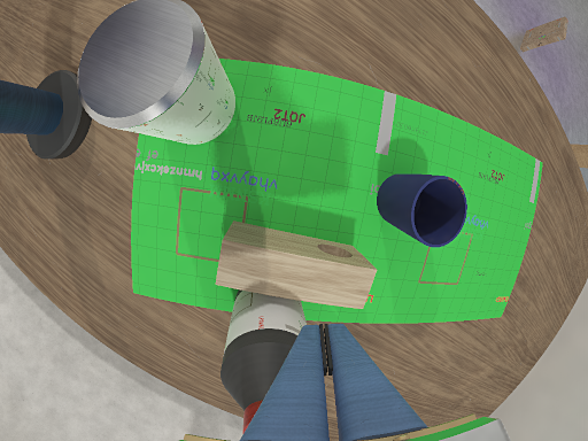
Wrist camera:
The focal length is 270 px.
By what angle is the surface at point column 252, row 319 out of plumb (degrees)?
0

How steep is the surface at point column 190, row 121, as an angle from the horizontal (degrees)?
90

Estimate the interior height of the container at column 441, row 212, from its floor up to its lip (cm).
6

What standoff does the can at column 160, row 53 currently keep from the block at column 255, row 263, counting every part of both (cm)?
7

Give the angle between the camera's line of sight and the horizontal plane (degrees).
77

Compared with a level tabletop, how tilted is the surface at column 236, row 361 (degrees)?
57

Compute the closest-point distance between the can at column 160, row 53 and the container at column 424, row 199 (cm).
14

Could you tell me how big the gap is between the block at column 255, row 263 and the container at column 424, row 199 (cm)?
4

